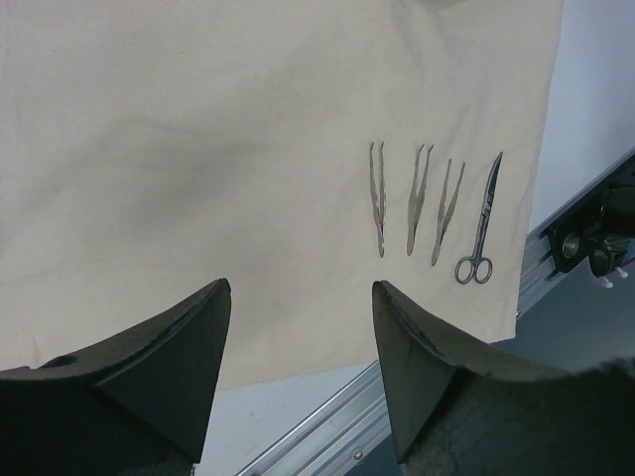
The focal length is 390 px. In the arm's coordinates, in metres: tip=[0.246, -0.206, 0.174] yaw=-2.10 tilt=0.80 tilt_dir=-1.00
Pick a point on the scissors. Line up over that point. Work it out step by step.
Scissors: pixel (477, 258)
Where the gripper would land: (223, 229)
Error right in the image ≈ 0.259 m
Error up in the image ≈ -0.045 m
Image right, in the arm's axes = (cos(yaw), sin(yaw)) = (cos(-2.10), sin(-2.10)) = (-0.505, -0.863)
Image up, in the arm's axes = (-sin(yaw), cos(yaw)) = (0.863, -0.505)
Move = error right · image right + error up · image up = 0.259 · (-0.505, -0.863) + (-0.045) · (0.863, -0.505) = (-0.170, -0.201) m
Goal = tip + move = (0.246, -0.206) + (-0.170, -0.201) = (0.076, -0.407) m
Distance to move = √((-0.170)² + (-0.201)²) = 0.263 m
Lined up before the move (within 0.02 m)? 0.263 ≥ 0.02, so no
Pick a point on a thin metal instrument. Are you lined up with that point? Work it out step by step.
Thin metal instrument: pixel (444, 217)
Where the gripper would land: (223, 229)
Error right in the image ≈ 0.209 m
Error up in the image ≈ -0.001 m
Image right, in the arm's axes = (cos(yaw), sin(yaw)) = (cos(-2.10), sin(-2.10)) = (-0.505, -0.863)
Image up, in the arm's axes = (-sin(yaw), cos(yaw)) = (0.863, -0.505)
Move = error right · image right + error up · image up = 0.209 · (-0.505, -0.863) + (-0.001) · (0.863, -0.505) = (-0.106, -0.180) m
Goal = tip + move = (0.246, -0.206) + (-0.106, -0.180) = (0.140, -0.386) m
Distance to move = √((-0.106)² + (-0.180)²) = 0.209 m
Lined up (within 0.02 m)? 0.209 ≥ 0.02, so no
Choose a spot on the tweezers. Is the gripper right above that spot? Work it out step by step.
Tweezers: pixel (418, 195)
Where the gripper would land: (223, 229)
Error right in the image ≈ 0.176 m
Error up in the image ≈ 0.020 m
Image right, in the arm's axes = (cos(yaw), sin(yaw)) = (cos(-2.10), sin(-2.10)) = (-0.505, -0.863)
Image up, in the arm's axes = (-sin(yaw), cos(yaw)) = (0.863, -0.505)
Move = error right · image right + error up · image up = 0.176 · (-0.505, -0.863) + 0.020 · (0.863, -0.505) = (-0.072, -0.162) m
Goal = tip + move = (0.246, -0.206) + (-0.072, -0.162) = (0.174, -0.368) m
Distance to move = √((-0.072)² + (-0.162)²) = 0.177 m
Lined up (within 0.02 m)? 0.177 ≥ 0.02, so no
